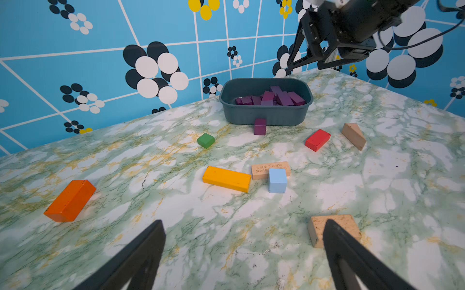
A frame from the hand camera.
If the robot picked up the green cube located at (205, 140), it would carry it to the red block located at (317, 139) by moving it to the right in the frame.
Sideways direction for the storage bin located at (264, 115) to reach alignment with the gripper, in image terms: left.
